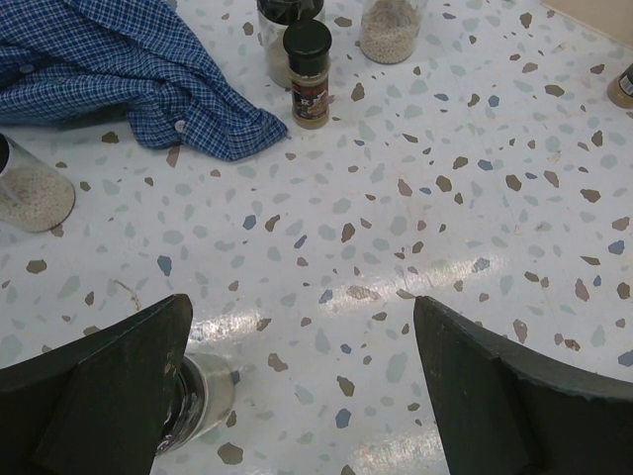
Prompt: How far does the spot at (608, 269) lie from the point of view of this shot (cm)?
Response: Around 36.0 cm

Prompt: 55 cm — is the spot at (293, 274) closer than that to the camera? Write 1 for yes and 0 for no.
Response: 1

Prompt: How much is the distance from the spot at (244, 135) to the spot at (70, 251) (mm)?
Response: Around 202 mm

